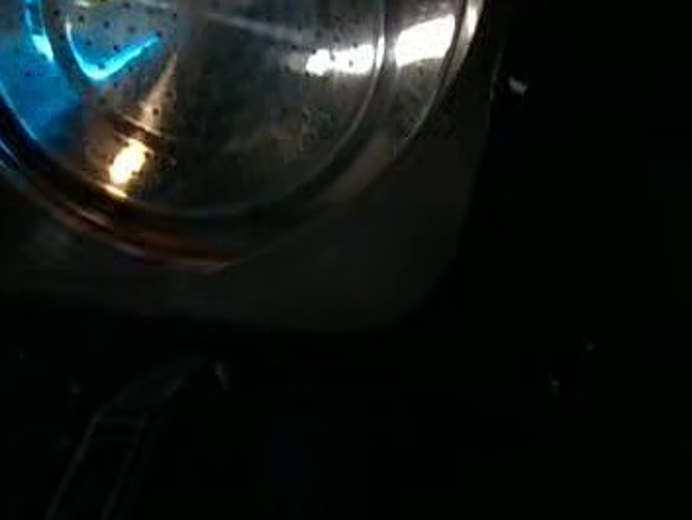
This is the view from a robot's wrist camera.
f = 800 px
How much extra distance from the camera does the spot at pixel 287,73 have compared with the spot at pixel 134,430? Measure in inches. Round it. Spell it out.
six inches
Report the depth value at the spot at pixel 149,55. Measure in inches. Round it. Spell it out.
ten inches
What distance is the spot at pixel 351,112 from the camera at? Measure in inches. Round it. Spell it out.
nine inches
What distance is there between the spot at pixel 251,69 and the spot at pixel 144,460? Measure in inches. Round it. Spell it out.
seven inches
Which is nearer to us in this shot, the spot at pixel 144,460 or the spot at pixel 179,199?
the spot at pixel 144,460
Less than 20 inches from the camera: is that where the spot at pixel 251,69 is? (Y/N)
Y
